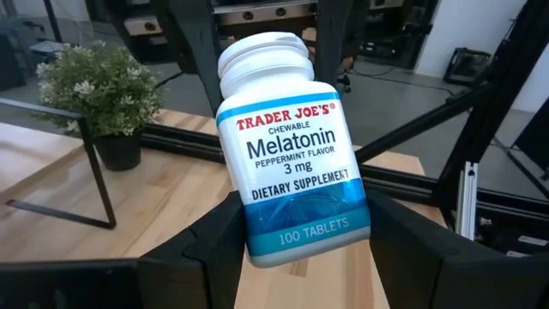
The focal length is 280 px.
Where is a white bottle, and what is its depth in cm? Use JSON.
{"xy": [280, 117], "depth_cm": 9.9}
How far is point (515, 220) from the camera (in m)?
0.514
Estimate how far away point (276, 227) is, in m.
0.094
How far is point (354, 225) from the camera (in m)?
0.097
